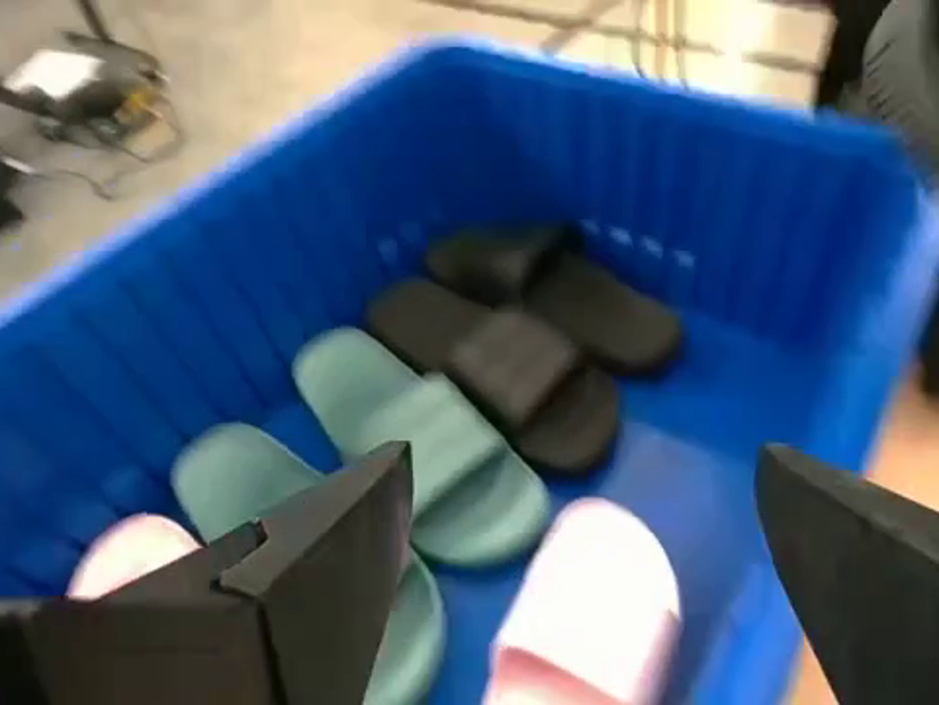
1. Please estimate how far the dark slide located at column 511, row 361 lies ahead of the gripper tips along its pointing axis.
35.7cm
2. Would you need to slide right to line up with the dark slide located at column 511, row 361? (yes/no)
no
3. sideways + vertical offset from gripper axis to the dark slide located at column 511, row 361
2.4cm to the left / 11.2cm down
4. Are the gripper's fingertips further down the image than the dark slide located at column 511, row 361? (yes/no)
yes
